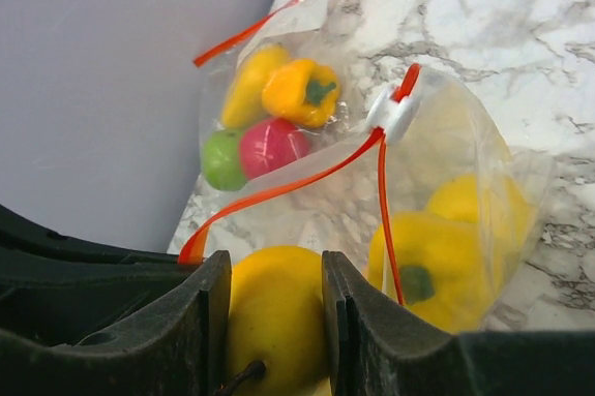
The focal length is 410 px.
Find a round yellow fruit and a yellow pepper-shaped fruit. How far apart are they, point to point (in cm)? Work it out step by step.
Round yellow fruit: pixel (275, 328), depth ≈ 11.8 cm
Yellow pepper-shaped fruit: pixel (302, 90), depth ≈ 42.6 cm
Gap in the image plane ≈ 15.9 cm
Depth gap = 42.6 − 11.8 = 30.8 cm
Straight-line distance = √(gap in the image plane² + depth gap²) = √(15.9² + 30.8²) = 34.7 cm
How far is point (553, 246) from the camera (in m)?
0.301
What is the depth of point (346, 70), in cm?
46.7
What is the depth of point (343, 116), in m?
0.459
